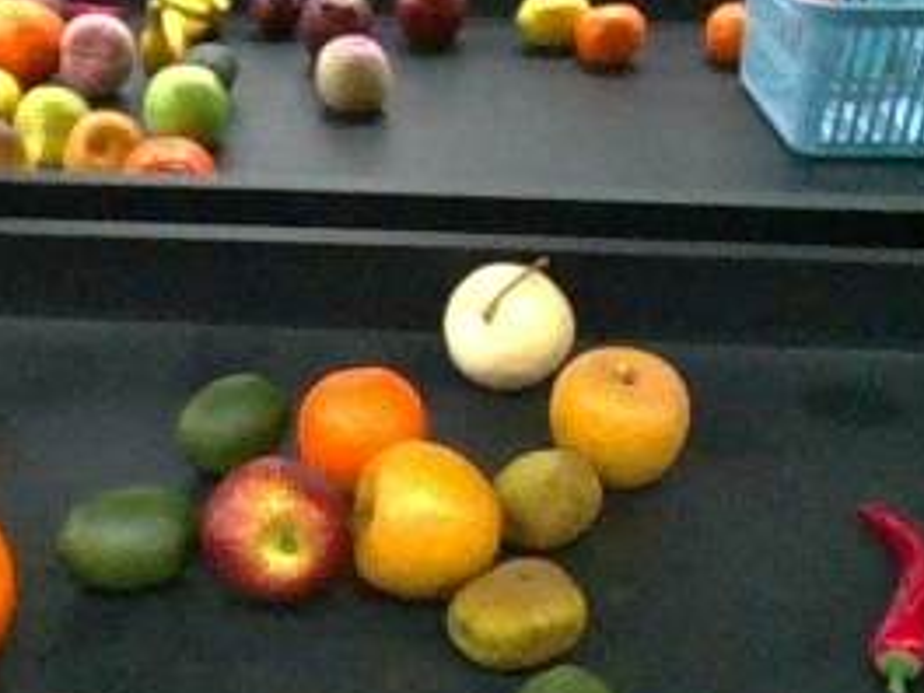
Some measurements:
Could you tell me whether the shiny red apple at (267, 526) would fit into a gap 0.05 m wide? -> no
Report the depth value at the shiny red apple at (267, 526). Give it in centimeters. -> The camera is 73.1 cm from the shiny red apple at (267, 526).
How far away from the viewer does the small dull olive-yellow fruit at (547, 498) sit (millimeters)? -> It's about 793 mm away.
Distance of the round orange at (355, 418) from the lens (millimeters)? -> It's 823 mm away.
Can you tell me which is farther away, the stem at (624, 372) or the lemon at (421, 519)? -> The stem is more distant.
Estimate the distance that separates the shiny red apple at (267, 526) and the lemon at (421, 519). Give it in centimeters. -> It's about 8.1 cm.
